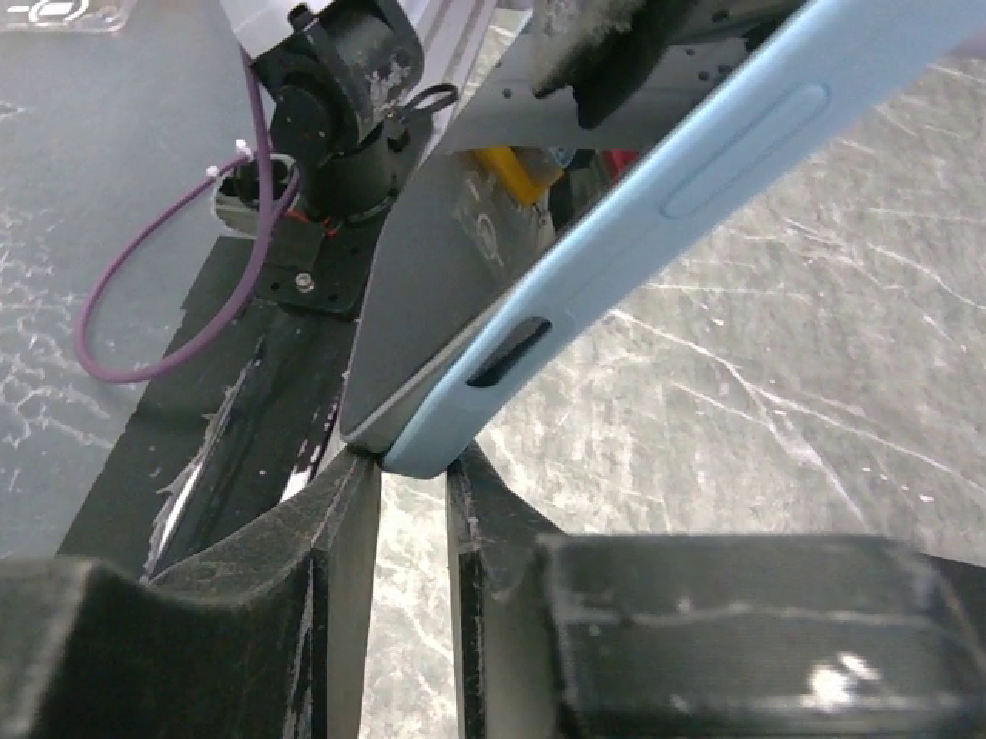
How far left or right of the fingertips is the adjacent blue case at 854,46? 4.0 centimeters right
